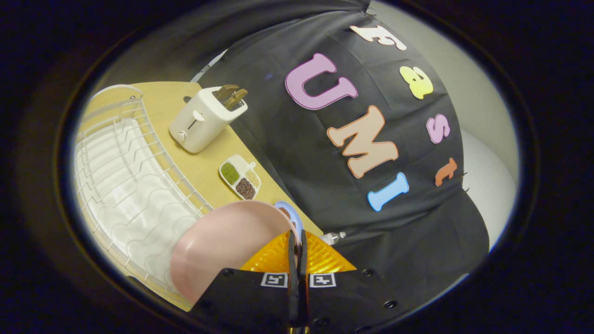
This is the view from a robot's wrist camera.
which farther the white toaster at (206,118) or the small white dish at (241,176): The small white dish.
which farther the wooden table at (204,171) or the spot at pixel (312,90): The spot at pixel (312,90).
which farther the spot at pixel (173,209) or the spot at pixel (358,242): The spot at pixel (358,242).
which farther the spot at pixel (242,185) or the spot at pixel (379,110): The spot at pixel (379,110).
